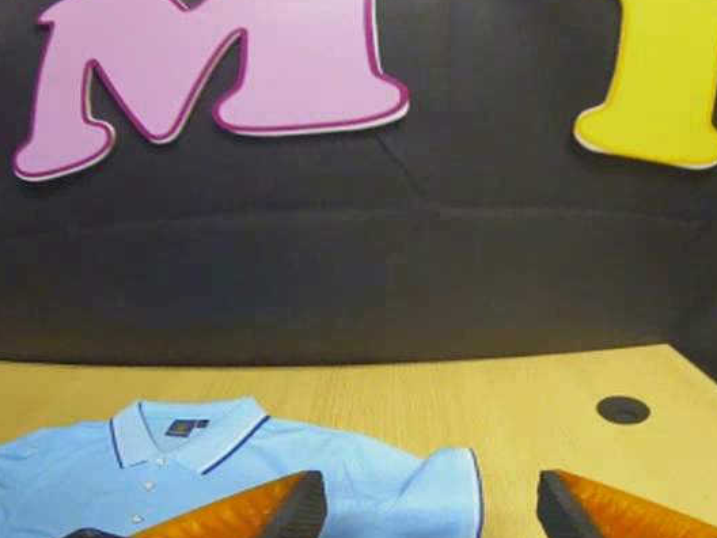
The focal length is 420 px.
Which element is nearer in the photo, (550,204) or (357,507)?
(357,507)

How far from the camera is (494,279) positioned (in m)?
0.404

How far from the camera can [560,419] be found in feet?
1.026

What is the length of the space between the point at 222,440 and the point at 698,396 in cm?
48.4

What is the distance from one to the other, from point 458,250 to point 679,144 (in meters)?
0.272

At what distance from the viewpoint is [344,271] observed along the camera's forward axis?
0.409m

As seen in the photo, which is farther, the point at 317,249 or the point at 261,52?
the point at 317,249

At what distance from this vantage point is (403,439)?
314mm

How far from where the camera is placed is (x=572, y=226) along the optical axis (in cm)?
36.6

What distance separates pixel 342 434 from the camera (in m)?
0.324

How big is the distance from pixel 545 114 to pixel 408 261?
20.7 cm

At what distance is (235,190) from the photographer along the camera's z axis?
369 mm

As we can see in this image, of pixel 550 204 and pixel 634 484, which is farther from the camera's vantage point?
pixel 550 204

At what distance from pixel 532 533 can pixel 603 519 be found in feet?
0.548

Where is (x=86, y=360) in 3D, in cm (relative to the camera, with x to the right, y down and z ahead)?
(-42.2, 12.8, 49.1)

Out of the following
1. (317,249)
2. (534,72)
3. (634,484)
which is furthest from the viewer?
(317,249)

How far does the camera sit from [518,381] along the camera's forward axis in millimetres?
383

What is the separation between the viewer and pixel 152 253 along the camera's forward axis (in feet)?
1.343

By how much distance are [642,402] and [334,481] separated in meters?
0.306

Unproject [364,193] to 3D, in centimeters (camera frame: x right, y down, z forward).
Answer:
(0.4, -7.7, 36.5)

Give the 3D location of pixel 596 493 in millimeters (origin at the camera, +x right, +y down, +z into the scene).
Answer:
(74, 80, 95)

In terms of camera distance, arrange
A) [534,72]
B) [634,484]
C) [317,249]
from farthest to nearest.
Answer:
[317,249] → [534,72] → [634,484]

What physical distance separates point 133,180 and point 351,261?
9.98 inches
